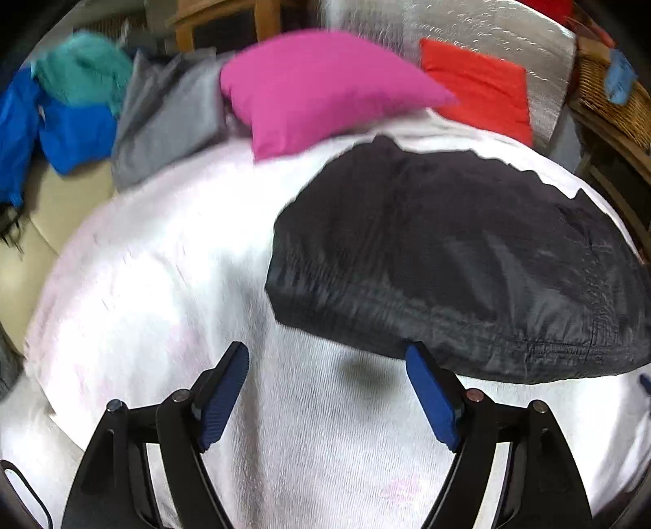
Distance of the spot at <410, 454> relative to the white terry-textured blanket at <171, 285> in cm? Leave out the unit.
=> 23.9
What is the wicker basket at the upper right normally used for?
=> It is normally used for holding and storing items.
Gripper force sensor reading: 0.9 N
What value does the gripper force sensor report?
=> 0.9 N
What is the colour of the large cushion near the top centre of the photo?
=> Bright pink, or magenta
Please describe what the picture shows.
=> A two-fingered gripper is positioned above a white textured cover on which a dark fabric item lies, with pink and red cushions and assorted blue, green and grey fabrics behind it.
